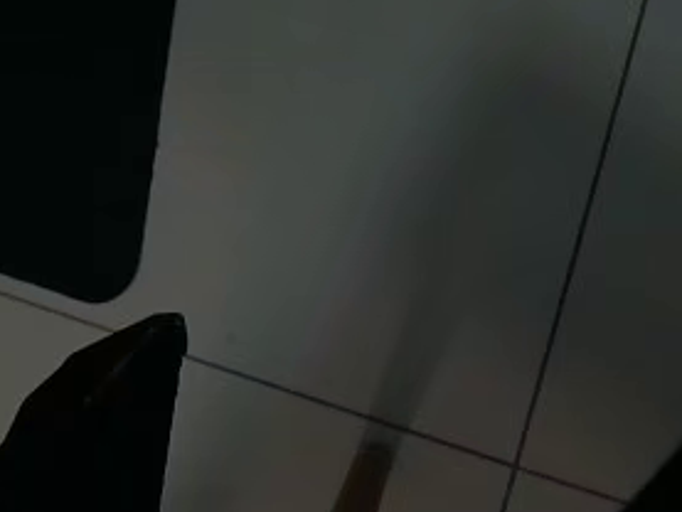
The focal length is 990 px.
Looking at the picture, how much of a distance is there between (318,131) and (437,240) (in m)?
0.107

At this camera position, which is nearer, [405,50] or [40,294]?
[405,50]

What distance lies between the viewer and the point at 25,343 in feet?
2.620

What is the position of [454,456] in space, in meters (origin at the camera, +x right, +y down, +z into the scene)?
(0.083, 0.145, 0.717)

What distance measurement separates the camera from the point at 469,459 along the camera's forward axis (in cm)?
71.4

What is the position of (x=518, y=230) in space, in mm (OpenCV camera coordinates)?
(116, -17, 642)

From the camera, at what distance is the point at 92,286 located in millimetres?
756

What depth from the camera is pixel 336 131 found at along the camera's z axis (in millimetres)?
661

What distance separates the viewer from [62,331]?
780 mm

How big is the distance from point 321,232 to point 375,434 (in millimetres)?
159

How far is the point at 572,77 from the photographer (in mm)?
603

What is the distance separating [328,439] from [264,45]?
29.2 cm

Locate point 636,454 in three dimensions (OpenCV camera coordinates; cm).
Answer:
(20.3, 13.6, 66.9)

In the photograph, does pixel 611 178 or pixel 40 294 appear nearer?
pixel 611 178

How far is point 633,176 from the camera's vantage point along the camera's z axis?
60.9 centimetres

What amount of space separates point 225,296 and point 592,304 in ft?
0.855

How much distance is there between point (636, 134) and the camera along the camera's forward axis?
601 millimetres

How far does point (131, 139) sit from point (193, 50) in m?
0.081

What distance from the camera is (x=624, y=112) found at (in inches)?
23.60

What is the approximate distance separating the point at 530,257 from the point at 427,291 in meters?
0.076
